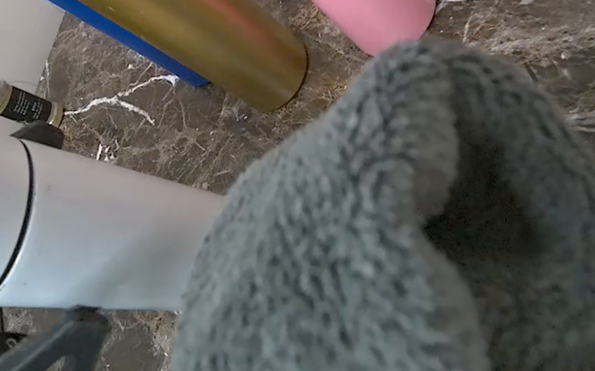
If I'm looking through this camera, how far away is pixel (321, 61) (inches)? 14.7
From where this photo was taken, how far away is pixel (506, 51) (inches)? 11.6
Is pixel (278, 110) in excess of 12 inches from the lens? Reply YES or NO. YES.
